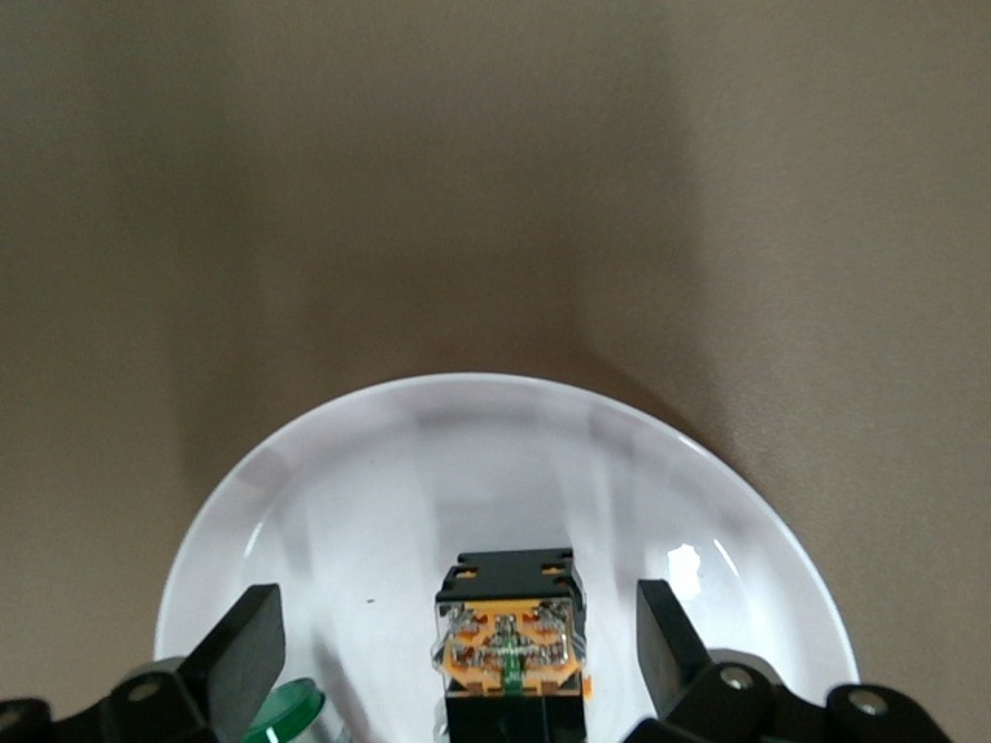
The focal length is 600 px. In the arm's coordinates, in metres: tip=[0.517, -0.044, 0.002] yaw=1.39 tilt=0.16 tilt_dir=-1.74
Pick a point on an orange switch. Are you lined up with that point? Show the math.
Orange switch: pixel (511, 641)
Spot straight below the gripper: (459, 592)
Gap right in the picture ≈ 0.018 m
Gap up in the picture ≈ 0.003 m
Picture right, in the arm's axes = (cos(yaw), sin(yaw)) = (cos(1.39), sin(1.39)) = (0.180, 0.984)
Picture up, in the arm's axes = (-sin(yaw), cos(yaw)) = (-0.984, 0.180)
Move = gap right × picture right + gap up × picture up = 0.018 × (0.180, 0.984) + 0.003 × (-0.984, 0.180) = (0.000, 0.018) m
New position = tip + move = (0.517, -0.044) + (0.000, 0.018) = (0.517, -0.026) m
Length of the move = √(0.000² + 0.018²) = 0.018 m
Lined up (within 0.02 m)? 0.018 < 0.02, so yes
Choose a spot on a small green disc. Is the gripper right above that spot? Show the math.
Small green disc: pixel (279, 711)
Spot straight below the gripper: (459, 592)
Gap right in the picture ≈ -0.045 m
Gap up in the picture ≈ -0.028 m
Picture right, in the arm's axes = (cos(yaw), sin(yaw)) = (cos(1.39), sin(1.39)) = (0.180, 0.984)
Picture up, in the arm's axes = (-sin(yaw), cos(yaw)) = (-0.984, 0.180)
Move = gap right × picture right + gap up × picture up = -0.045 × (0.180, 0.984) + (-0.028) × (-0.984, 0.180) = (0.019, -0.049) m
New position = tip + move = (0.517, -0.044) + (0.019, -0.049) = (0.536, -0.093) m
Length of the move = √(0.019² + (-0.049)²) = 0.053 m
Lined up (within 0.02 m)? 0.053 ≥ 0.02, so no
